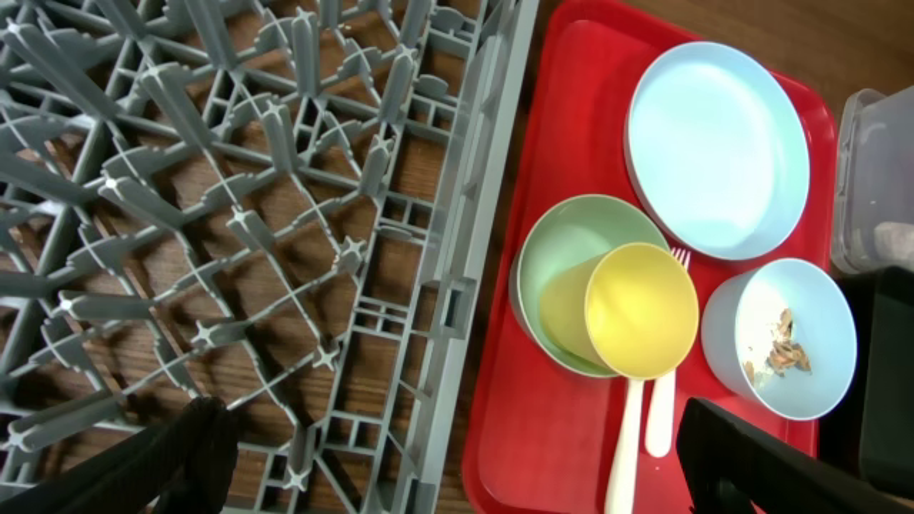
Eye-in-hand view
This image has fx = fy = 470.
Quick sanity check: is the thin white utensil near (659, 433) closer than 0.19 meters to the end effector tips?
no
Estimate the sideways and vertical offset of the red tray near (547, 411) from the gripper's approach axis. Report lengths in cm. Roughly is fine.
To center the red tray near (547, 411) on the tool axis, the gripper moves 6 centimeters to the right and 17 centimeters down.
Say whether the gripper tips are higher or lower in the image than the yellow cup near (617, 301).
The gripper tips are lower in the image.
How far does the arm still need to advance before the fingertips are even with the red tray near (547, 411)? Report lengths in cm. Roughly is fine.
Only counting the approach direction, the red tray near (547, 411) is forward of the fingertip plane by 18 centimeters.
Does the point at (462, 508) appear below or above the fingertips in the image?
In the image, the point at (462, 508) is below the fingertips.
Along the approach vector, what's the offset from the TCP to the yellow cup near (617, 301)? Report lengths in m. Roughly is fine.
Only counting the approach direction, the yellow cup near (617, 301) is forward of the fingertip plane by 0.21 meters.
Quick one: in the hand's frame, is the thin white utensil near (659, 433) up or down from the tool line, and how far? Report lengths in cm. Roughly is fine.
The up/down offset of the thin white utensil near (659, 433) from the tool axis, in gripper coordinates, is 20 centimeters down.
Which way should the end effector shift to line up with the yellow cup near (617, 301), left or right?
To bring the tool in line with the yellow cup near (617, 301), nudge it right.
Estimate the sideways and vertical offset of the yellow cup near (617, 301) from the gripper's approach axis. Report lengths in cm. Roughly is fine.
To center the yellow cup near (617, 301) on the tool axis, the gripper moves 11 centimeters to the right and 10 centimeters down.
